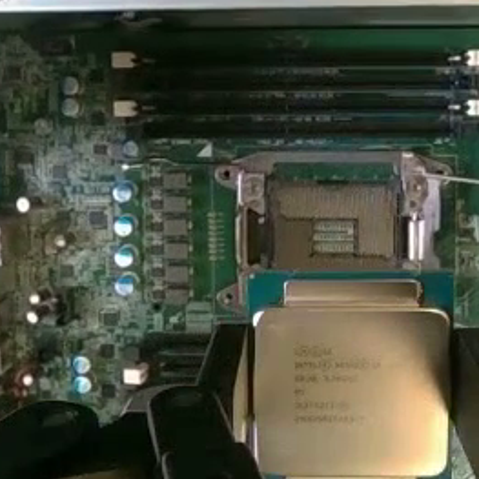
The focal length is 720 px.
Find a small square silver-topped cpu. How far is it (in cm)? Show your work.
Pixel: (352, 381)
Edge pixels: (351, 306), (351, 476)
Size in pixels = 476 − 306 = 170 px
Physical size ≈ 3.3 cm
Depth = focal length × physical size ÷ size in pixels = 720 × 3.3 ÷ 170 = 14.0 cm
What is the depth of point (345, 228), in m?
0.322
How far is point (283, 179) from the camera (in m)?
0.322
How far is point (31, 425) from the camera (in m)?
0.099
